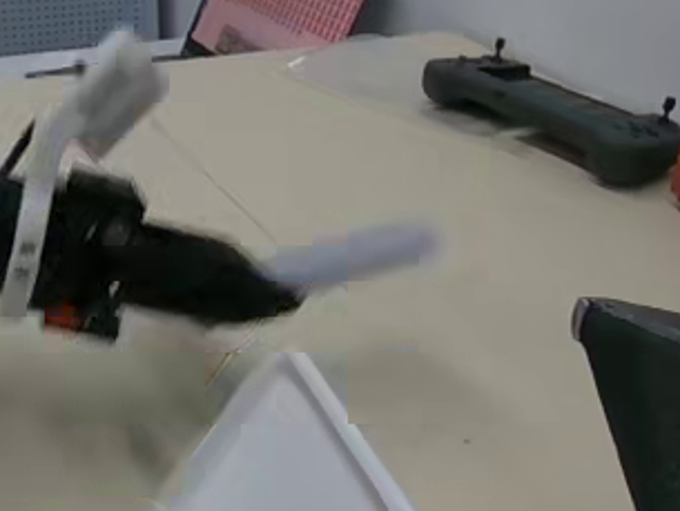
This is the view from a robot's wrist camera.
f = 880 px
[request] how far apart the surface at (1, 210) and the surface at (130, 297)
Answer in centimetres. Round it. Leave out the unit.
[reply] 6
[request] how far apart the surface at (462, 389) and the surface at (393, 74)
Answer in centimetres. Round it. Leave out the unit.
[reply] 48
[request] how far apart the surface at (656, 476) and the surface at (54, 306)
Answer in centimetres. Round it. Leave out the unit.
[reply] 28
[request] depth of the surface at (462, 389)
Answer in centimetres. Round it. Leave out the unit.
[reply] 44
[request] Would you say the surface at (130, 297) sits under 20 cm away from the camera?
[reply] No.
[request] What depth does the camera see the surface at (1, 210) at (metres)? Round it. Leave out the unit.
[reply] 0.31
